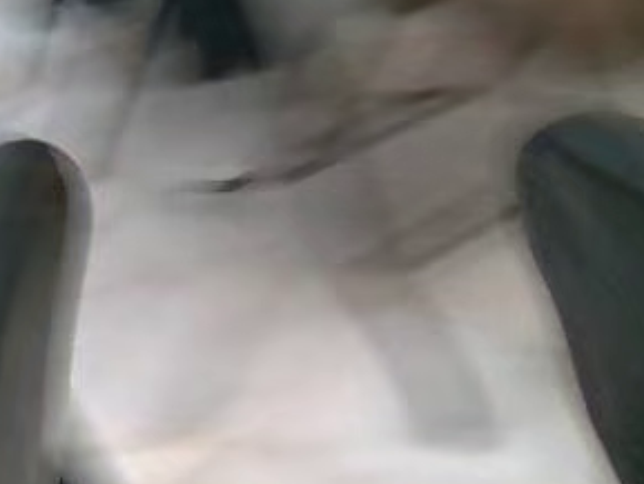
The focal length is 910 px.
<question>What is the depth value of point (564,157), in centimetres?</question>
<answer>9.4 cm.</answer>
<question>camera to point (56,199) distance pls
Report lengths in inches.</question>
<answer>3.4 in.</answer>
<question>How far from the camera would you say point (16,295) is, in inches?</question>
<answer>2.7 in.</answer>
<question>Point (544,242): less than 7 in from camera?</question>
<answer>Yes.</answer>
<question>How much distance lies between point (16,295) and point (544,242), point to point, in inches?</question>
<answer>2.3 in.</answer>
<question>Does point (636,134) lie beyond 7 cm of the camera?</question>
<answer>Yes.</answer>
